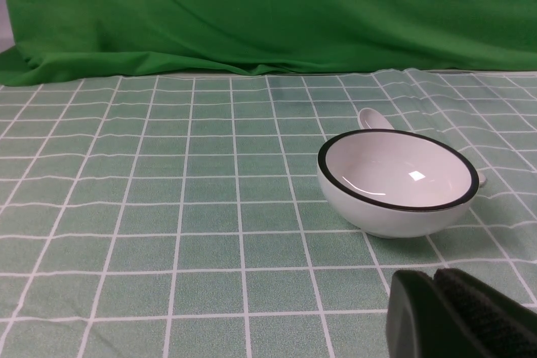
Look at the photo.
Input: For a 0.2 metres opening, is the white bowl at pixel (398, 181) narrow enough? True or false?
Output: true
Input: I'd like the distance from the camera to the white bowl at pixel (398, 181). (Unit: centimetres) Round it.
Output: Depth: 36 centimetres.
